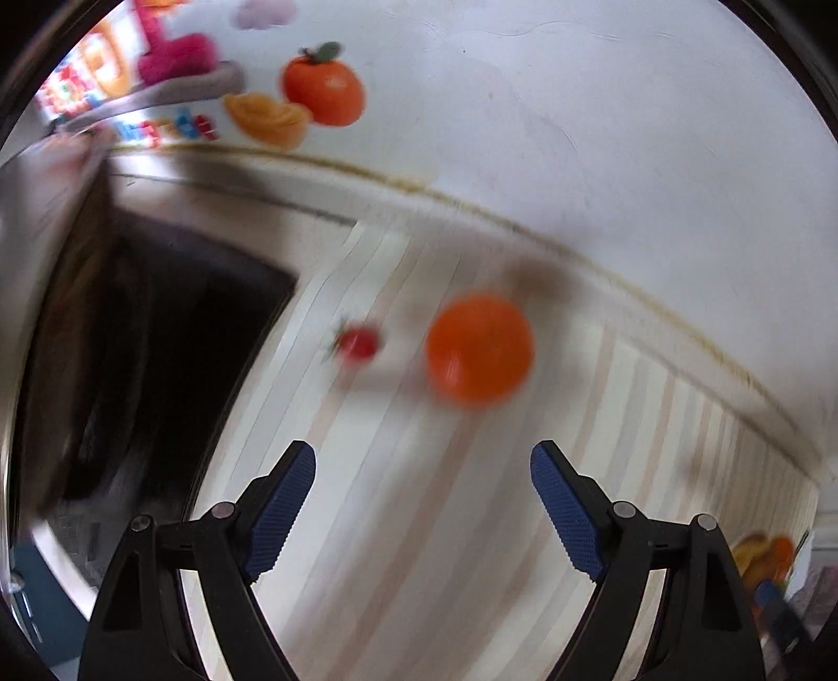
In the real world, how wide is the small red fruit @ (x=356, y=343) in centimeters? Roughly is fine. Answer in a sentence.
The real-world width of the small red fruit @ (x=356, y=343) is close to 3 cm.
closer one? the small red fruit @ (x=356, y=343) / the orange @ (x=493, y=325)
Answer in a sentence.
In the depth comparison of the small red fruit @ (x=356, y=343) and the orange @ (x=493, y=325), the closer one is the orange.
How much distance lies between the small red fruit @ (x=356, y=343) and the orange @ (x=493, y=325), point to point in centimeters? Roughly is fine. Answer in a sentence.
The estimated distance from the orange @ (x=493, y=325) to the small red fruit @ (x=356, y=343) is 9 cm.
